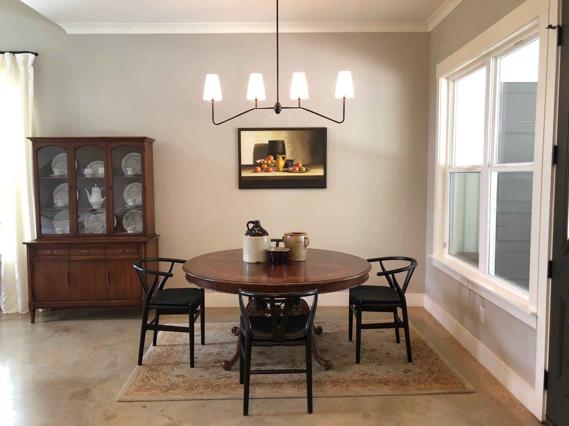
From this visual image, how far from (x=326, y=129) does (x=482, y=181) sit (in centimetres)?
164

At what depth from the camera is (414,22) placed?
3.99 m

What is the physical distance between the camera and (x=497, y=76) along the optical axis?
2.88 metres

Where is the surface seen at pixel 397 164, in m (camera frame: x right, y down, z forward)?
(1.17, -0.51, 4.16)

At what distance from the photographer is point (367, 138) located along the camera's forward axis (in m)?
4.14

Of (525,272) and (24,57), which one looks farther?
(24,57)

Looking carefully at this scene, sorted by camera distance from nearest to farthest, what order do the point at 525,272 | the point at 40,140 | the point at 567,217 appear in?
the point at 567,217, the point at 525,272, the point at 40,140

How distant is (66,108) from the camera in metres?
4.10

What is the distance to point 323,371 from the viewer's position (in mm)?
2773

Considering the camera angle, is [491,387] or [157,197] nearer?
[491,387]

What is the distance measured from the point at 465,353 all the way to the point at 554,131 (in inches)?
70.6

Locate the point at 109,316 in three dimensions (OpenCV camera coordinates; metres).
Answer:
(-1.73, 1.03, 3.96)

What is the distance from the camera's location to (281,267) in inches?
109

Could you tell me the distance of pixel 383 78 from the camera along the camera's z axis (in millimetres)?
4098

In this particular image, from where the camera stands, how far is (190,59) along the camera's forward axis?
4.08 meters

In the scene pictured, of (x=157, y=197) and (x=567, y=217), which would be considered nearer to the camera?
(x=567, y=217)

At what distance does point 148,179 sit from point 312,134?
1.72m

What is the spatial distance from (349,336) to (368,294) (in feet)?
1.80

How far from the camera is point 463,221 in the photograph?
3.48 meters

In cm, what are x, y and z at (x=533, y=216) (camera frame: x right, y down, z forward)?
(143, 2, 230)

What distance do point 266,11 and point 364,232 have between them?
7.77ft

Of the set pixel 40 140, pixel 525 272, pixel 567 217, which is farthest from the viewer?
pixel 40 140

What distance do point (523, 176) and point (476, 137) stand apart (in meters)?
0.76
